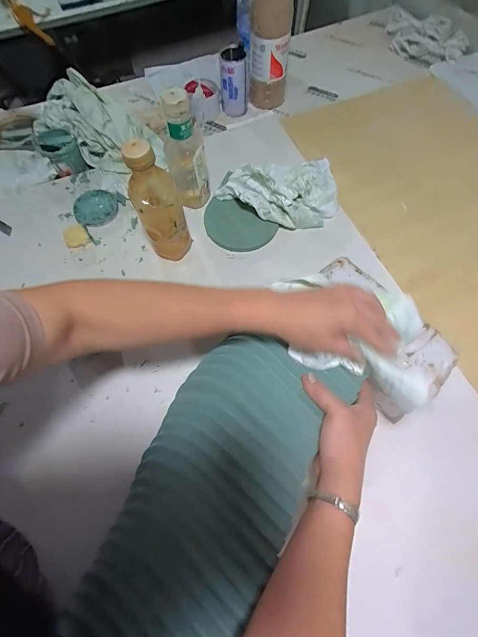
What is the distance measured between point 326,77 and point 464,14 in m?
0.449

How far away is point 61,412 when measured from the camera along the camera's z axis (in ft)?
1.577

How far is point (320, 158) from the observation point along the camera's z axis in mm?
698

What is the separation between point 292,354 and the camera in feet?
1.255

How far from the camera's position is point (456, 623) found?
1.227 ft

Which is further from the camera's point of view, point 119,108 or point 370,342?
point 119,108

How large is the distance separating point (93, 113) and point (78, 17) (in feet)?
2.069

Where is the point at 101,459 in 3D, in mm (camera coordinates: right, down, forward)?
(-197, 203, 456)

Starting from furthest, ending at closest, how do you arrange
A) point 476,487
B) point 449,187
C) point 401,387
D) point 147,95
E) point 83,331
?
point 147,95, point 449,187, point 476,487, point 401,387, point 83,331

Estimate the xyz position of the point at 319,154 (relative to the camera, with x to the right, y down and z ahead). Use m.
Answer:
(0.182, -0.370, 0.716)

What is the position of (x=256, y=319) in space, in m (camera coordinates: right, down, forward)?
(0.018, 0.001, 0.336)

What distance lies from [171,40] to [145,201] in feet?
4.692

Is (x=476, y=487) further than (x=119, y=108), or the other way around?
(x=119, y=108)

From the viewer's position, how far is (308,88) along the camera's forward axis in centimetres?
81.7

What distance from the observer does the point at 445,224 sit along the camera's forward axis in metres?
0.608

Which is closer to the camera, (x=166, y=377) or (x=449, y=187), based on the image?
(x=166, y=377)

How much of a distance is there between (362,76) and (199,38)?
1027 mm

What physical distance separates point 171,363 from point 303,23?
1508 millimetres

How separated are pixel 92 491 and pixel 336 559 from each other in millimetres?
334

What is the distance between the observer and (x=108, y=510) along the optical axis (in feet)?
1.395

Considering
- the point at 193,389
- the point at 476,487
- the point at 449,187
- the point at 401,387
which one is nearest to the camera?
the point at 401,387

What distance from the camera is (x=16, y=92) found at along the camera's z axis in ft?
4.046

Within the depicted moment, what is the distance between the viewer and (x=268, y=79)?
73.0 cm
